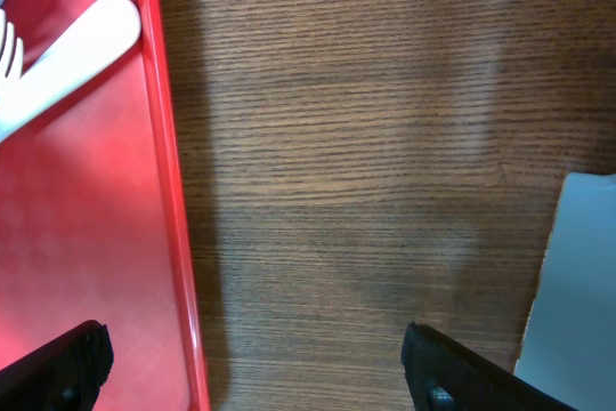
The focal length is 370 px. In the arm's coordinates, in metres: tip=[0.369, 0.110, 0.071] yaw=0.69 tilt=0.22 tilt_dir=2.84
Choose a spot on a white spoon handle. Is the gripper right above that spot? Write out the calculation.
White spoon handle: at (102, 34)
Going straight down, the gripper lands at: (278, 237)
Offset right in the image: about -0.072 m
Offset up in the image: about 0.087 m
Image right, in the arm's axes = (cos(yaw), sin(yaw)) = (cos(0.69), sin(0.69)) = (0.771, 0.637)
Image up, in the arm's axes = (-sin(yaw), cos(yaw)) = (-0.637, 0.771)
Move = offset right * image right + offset up * image up = -0.072 * (0.771, 0.637) + 0.087 * (-0.637, 0.771) = (-0.111, 0.021) m
Target = tip + move = (0.369, 0.110) + (-0.111, 0.021) = (0.258, 0.131) m
Distance to move = sqrt((-0.111)^2 + 0.021^2) = 0.113 m
Lined up (within 0.02 m)? 0.113 >= 0.02, so no
